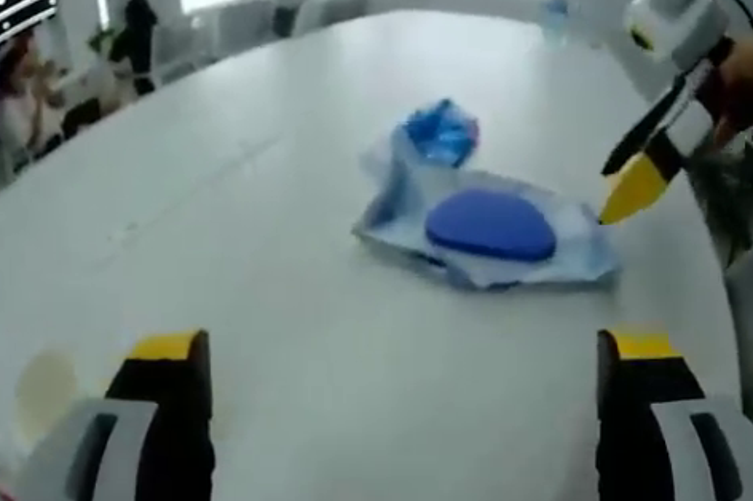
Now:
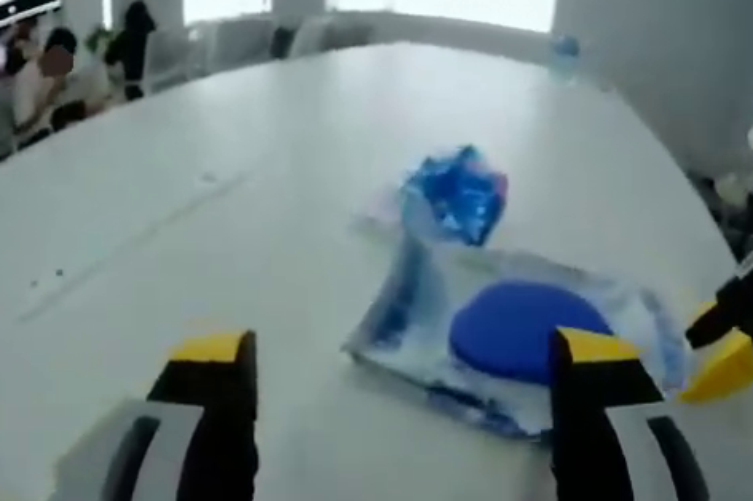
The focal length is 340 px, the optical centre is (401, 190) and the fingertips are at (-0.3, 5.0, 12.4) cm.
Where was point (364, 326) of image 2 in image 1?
[365, 216]
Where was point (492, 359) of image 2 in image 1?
[455, 238]
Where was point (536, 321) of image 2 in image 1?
[489, 215]
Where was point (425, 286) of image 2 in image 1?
[408, 192]
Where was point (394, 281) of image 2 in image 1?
[385, 188]
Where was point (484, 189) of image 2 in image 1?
[459, 131]
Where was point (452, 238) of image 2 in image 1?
[430, 164]
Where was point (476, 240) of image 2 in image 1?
[449, 166]
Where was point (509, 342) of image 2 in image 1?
[469, 228]
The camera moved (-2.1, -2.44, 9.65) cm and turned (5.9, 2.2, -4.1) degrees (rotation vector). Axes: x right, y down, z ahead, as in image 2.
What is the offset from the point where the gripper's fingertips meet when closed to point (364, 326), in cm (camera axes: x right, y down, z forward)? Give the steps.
Match in image 1: (365, 216)
Lens distortion: too large to triangulate
Depth by eye ~ 16.3 cm
Right of the camera ~ -1.9 cm
Down from the camera ~ 6.9 cm
Offset = (right, down, depth) - fingertips = (-1.9, 6.9, 16.3) - (-0.3, 5.0, 12.4) = (-1.6, 1.9, 3.9) cm
Is that point where the fingertips would close? no
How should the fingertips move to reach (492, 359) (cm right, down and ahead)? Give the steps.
Match in image 1: (455, 238)
Lens distortion: too large to triangulate
Depth by eye ~ 16.0 cm
Right of the camera ~ 4.8 cm
Down from the camera ~ 9.0 cm
Offset = (right, down, depth) - fingertips = (4.8, 9.0, 16.0) - (-0.3, 5.0, 12.4) = (5.1, 4.0, 3.6) cm
Is that point where the fingertips would close? no
